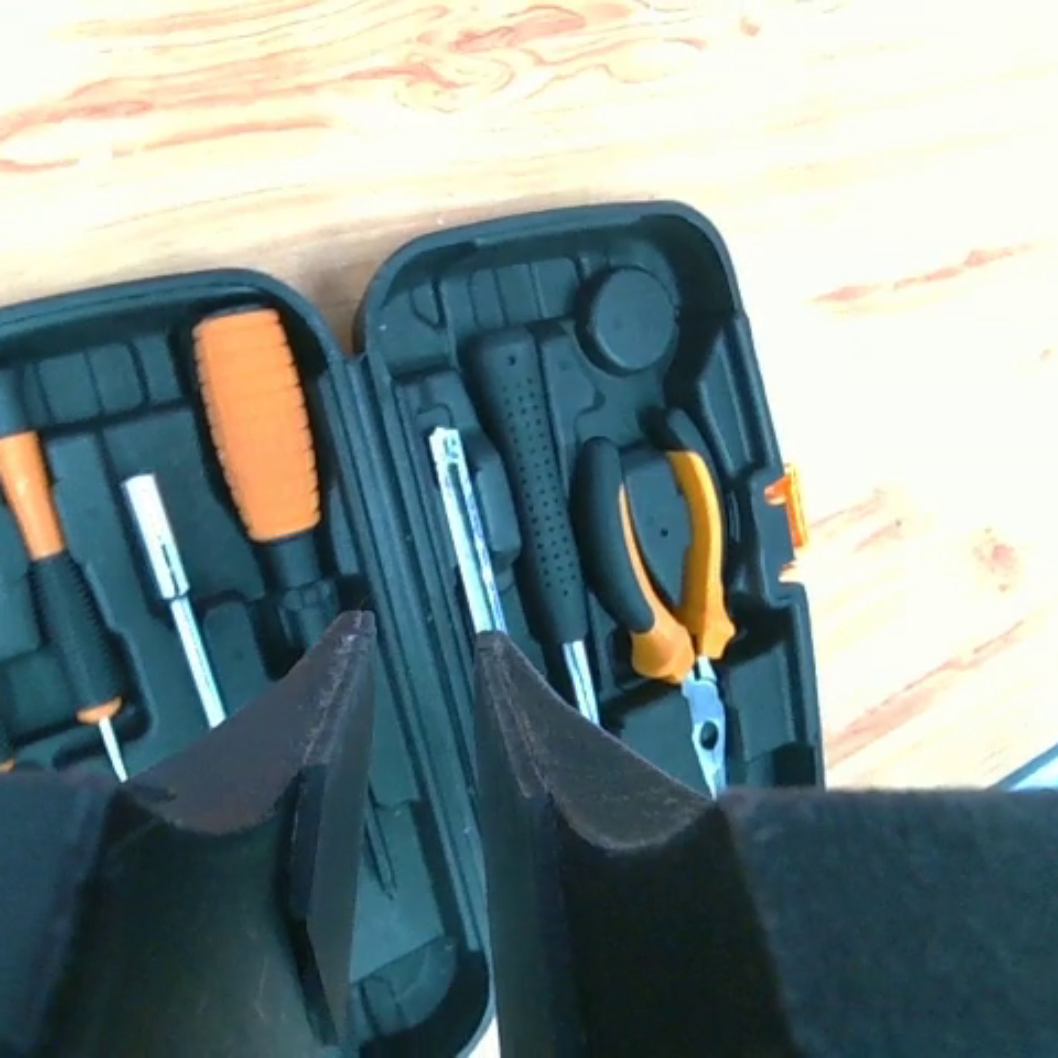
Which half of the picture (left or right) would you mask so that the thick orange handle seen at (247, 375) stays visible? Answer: right
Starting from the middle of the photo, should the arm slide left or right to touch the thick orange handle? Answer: left
